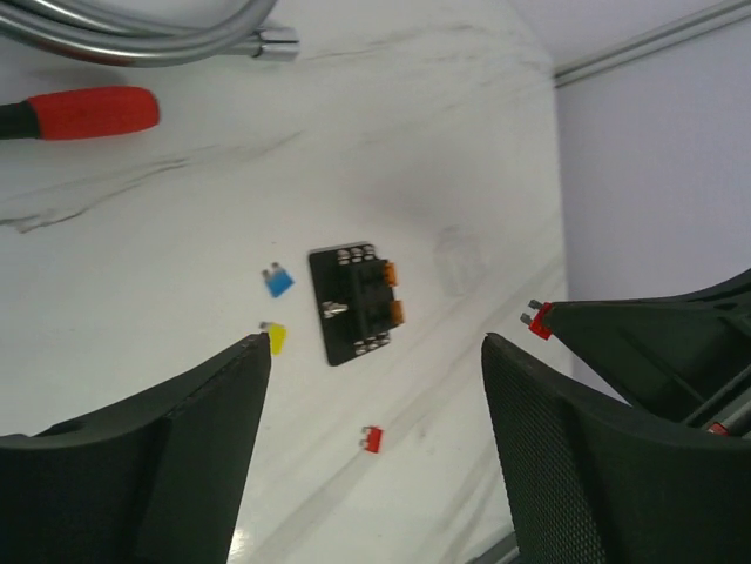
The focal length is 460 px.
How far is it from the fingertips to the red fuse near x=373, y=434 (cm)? 24.1 centimeters.
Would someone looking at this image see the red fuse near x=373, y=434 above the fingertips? No.
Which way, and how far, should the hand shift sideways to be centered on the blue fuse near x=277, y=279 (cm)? 6.0 centimeters left.
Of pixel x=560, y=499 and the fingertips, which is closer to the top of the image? The fingertips.
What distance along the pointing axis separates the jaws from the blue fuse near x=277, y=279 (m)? 0.119 meters.
